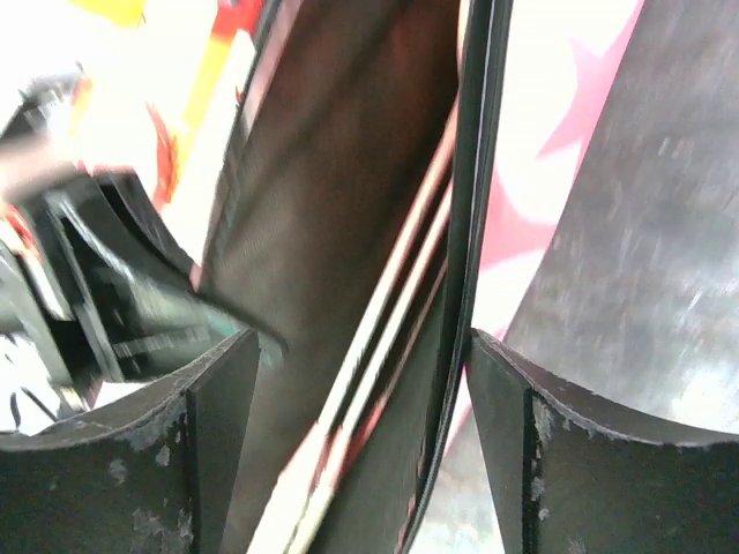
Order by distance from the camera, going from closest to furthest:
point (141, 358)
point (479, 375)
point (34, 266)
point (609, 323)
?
point (479, 375) → point (34, 266) → point (141, 358) → point (609, 323)

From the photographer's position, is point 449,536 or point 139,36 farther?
point 139,36

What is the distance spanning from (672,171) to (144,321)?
0.295m

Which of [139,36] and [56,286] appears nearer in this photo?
[56,286]

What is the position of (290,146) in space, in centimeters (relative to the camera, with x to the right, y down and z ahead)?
(-3.4, -5.8, 19.8)

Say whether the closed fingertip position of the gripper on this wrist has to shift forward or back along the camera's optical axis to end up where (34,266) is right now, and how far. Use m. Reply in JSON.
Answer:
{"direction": "forward", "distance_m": 0.058}

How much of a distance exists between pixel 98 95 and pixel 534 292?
58.4cm

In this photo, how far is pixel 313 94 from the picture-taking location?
19.1 cm

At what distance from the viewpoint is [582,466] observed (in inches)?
2.81

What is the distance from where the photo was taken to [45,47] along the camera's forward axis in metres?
0.620

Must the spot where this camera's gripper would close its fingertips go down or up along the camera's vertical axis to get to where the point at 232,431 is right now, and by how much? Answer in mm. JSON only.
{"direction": "down", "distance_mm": 21}

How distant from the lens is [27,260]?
0.678ft

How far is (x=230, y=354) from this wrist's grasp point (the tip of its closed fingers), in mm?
45

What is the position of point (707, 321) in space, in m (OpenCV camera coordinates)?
(0.181, 0.023, 0.238)

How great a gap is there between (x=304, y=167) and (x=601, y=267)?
184mm

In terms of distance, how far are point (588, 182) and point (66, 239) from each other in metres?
0.285

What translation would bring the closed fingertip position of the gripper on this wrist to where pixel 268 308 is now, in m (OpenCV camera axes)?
(-0.047, -0.006, 0.076)

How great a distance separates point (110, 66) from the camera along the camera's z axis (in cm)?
57.3

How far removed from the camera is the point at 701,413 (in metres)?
0.238

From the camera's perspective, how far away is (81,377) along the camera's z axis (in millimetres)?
229

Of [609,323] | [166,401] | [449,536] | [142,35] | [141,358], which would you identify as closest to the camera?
[166,401]

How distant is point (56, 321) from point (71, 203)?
0.193 ft

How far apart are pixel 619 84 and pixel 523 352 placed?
17.2 centimetres

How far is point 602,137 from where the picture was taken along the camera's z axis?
26.9 centimetres

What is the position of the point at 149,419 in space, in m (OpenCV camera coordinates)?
(-0.038, 0.025, 0.079)

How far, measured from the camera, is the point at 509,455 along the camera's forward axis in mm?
107

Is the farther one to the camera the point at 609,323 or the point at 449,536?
the point at 449,536
